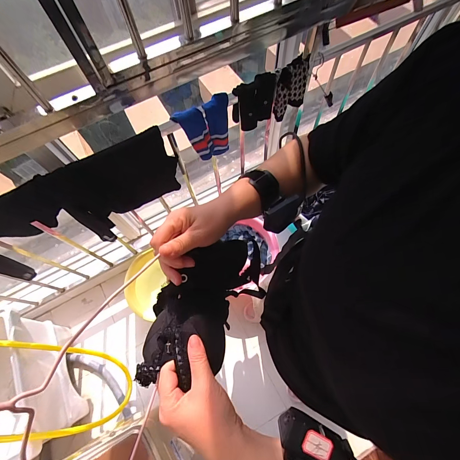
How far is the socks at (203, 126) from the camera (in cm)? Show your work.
Endpoints: (171, 120), (227, 94)
Physical size ~ 21.0 cm
Apparent size = sqrt((227 - 171)**2 + (120 - 94)**2) = 62 px
Focal length ~ 260 px
Distance from the camera = focal length * physical size / apparent size = 260 * 21.0 / 62 = 88.1 cm
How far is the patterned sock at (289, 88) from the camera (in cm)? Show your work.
Endpoints: (309, 54), (277, 122)
Physical size ~ 26.6 cm
Apparent size = sqrt((309 - 277)**2 + (122 - 54)**2) = 75 px
Distance from the camera = focal length * physical size / apparent size = 260 * 26.6 / 75 = 92.2 cm
